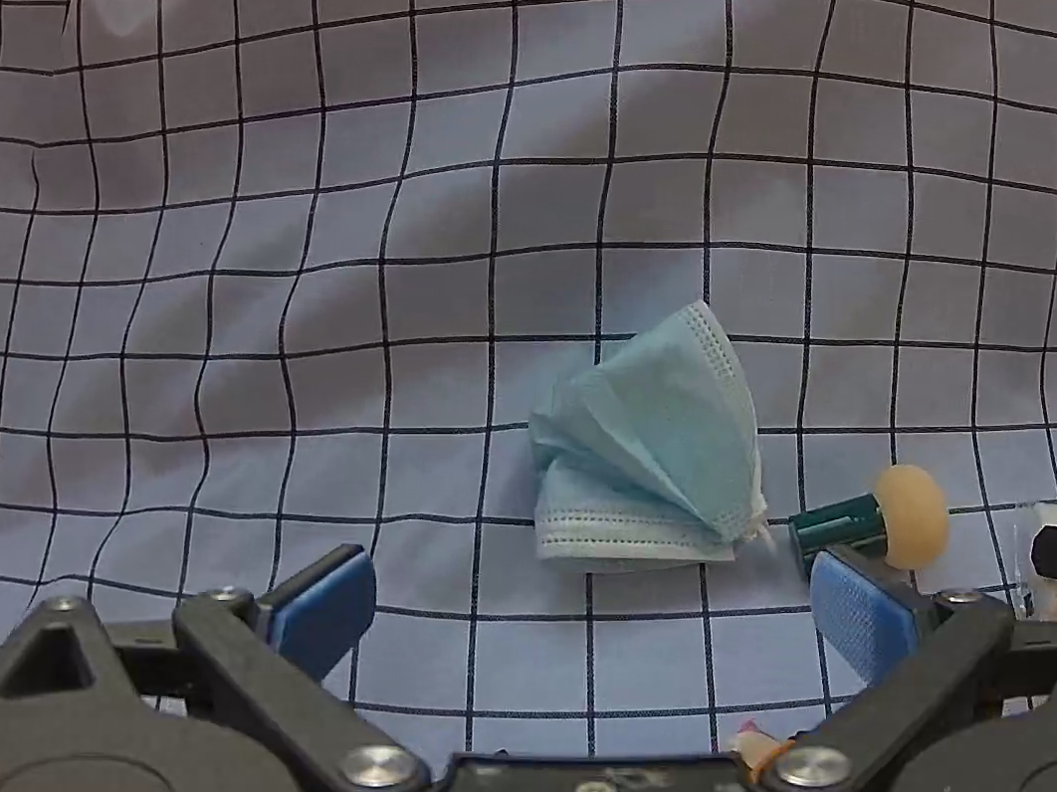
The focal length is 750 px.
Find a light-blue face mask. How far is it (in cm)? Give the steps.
Location: (643, 441)
Edge pixels: (634, 337), (655, 566)
Span in pixels = √((655 - 634)² + (566 - 337)²) = 230 px
True span ≈ 7.9 cm
Depth = focal length · true span / span in pixels = 750 · 7.9 / 230 = 25.8 cm
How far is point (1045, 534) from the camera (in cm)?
24.2
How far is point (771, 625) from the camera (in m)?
0.241
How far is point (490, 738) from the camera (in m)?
0.218
